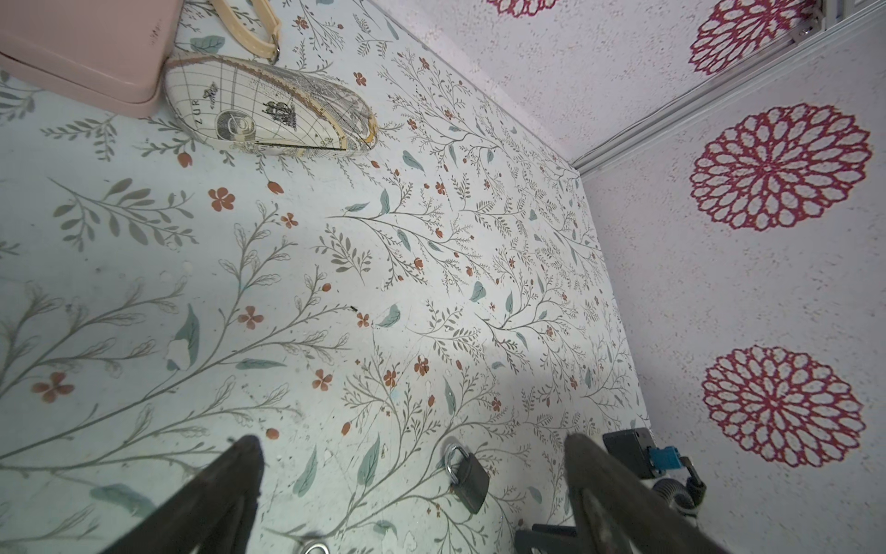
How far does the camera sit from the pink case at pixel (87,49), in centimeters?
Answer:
16.5 centimeters
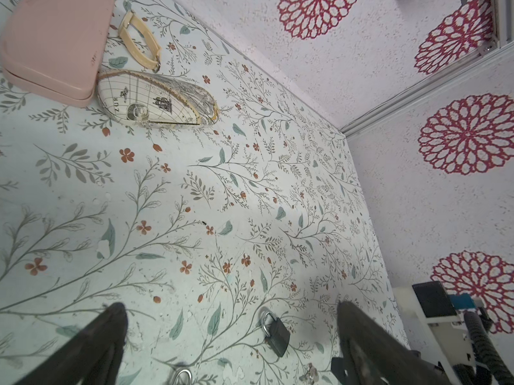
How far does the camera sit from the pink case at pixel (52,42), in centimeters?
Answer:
20.2 centimeters
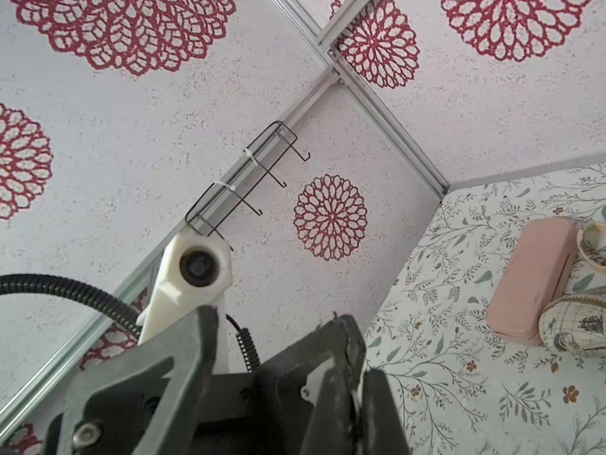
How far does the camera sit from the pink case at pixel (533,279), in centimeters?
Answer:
45.5 centimeters
